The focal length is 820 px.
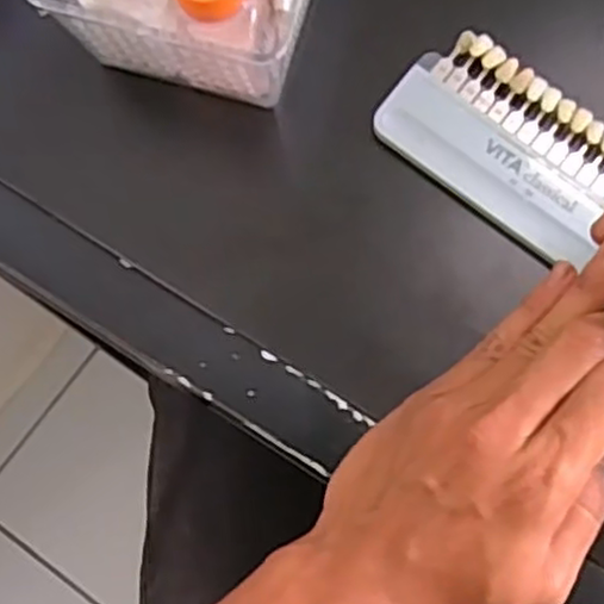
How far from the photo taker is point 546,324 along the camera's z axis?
312 millimetres

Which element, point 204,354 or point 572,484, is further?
point 204,354

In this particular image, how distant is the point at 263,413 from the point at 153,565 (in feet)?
0.640

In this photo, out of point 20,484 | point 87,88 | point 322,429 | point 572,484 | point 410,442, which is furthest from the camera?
point 20,484

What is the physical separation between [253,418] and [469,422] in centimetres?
10.9

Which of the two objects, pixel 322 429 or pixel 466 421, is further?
pixel 322 429

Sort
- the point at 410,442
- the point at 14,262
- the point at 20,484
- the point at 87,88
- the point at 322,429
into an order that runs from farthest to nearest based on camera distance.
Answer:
the point at 20,484
the point at 87,88
the point at 14,262
the point at 322,429
the point at 410,442

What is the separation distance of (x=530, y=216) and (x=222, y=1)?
161mm

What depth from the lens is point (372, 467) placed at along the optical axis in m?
0.321

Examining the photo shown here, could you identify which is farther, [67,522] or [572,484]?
[67,522]

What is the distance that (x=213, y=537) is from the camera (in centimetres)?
48.4

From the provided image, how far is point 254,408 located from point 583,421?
0.481 ft

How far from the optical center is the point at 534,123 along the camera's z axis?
15.39 inches

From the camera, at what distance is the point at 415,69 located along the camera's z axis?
1.301 feet

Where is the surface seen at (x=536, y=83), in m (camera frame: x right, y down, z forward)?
(0.110, -0.100, 0.391)

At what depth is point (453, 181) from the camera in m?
0.386

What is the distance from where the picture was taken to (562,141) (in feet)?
1.267

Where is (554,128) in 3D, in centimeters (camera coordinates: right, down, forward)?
(11.8, -8.0, 38.8)

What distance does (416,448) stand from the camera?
303mm

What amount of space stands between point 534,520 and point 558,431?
32mm

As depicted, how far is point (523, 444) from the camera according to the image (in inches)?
11.16

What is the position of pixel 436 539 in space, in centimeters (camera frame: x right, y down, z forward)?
(4.9, 8.7, 29.0)

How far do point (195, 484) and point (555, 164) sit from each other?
0.917ft
